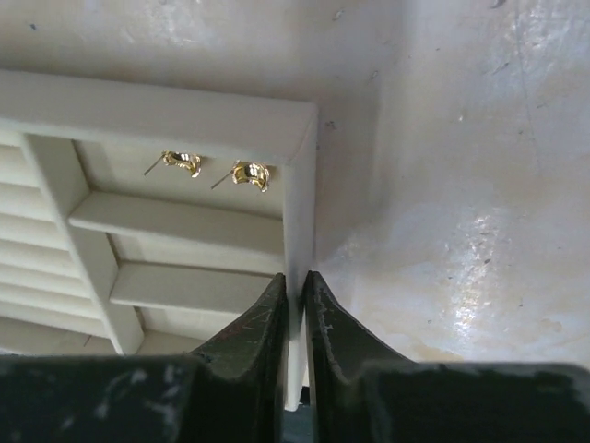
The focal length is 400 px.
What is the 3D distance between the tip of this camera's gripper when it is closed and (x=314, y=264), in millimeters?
9

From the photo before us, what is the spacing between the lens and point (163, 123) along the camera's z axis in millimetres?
102

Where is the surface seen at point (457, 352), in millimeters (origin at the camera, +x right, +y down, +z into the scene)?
(71, 57, 169)

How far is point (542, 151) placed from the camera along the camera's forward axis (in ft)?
0.345

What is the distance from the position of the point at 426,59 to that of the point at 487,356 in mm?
130

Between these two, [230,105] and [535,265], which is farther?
[535,265]

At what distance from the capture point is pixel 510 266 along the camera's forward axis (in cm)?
13.3

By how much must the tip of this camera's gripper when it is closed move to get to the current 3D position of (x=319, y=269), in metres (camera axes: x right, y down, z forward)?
(0.008, -0.003, 0.007)

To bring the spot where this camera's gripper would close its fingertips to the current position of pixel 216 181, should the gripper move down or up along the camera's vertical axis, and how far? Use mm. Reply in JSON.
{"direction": "up", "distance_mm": 35}

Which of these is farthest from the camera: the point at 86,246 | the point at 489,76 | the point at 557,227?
the point at 86,246

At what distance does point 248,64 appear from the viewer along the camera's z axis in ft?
0.358

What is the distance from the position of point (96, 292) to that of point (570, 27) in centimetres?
17.5

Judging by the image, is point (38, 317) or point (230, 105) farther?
point (38, 317)

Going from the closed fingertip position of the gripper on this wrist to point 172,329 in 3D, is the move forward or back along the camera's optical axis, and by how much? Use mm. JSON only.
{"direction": "forward", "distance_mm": 51}

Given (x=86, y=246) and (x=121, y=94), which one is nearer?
(x=121, y=94)

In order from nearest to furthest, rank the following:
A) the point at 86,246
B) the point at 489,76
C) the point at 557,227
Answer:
the point at 489,76 < the point at 557,227 < the point at 86,246

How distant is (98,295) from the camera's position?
16.2 centimetres

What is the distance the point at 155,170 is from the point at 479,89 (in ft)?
0.339

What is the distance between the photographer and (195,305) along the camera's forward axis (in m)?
0.159

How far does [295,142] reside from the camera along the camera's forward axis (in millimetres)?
96

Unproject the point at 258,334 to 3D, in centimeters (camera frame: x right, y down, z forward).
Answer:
(-0.8, 2.4, 8.7)

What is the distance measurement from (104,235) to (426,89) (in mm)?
130

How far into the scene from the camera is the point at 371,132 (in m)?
0.114

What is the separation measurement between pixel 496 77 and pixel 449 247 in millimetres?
58

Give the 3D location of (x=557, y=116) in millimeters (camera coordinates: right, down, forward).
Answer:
(67, -27, 99)

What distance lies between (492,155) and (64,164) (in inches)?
5.28

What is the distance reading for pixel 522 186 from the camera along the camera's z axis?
113 millimetres
